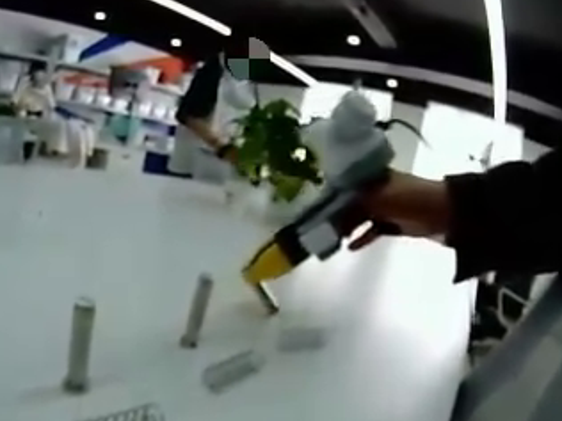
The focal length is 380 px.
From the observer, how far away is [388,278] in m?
0.755

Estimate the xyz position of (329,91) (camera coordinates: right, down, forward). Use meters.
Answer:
(0.799, -1.787, 5.487)

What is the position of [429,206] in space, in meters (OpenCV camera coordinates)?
(0.140, -0.007, 0.334)

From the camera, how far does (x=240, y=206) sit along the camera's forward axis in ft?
3.262

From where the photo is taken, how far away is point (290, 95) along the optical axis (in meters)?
5.726

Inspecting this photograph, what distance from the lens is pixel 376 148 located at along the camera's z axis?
324 millimetres

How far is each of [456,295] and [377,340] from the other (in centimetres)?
49.6

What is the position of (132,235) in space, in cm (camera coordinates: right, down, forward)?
(-22.4, 3.6, 53.9)

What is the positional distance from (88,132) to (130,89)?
5.987ft

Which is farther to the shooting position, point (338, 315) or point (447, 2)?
point (447, 2)

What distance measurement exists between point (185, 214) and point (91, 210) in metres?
0.229

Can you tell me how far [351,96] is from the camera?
32.2cm

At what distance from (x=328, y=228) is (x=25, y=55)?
4810 mm

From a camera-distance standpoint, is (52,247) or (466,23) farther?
(466,23)

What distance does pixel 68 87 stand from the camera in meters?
3.935

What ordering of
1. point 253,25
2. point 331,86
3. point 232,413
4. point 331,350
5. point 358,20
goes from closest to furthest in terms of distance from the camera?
1. point 232,413
2. point 331,350
3. point 358,20
4. point 253,25
5. point 331,86

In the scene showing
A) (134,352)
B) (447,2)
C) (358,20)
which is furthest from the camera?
(358,20)

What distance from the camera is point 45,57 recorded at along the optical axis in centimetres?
375.8

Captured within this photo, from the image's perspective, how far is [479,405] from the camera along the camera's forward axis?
11.47 inches

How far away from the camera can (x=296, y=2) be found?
12.475 ft

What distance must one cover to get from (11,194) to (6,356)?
545 millimetres

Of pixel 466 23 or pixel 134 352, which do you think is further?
pixel 466 23

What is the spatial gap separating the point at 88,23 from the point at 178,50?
1394mm
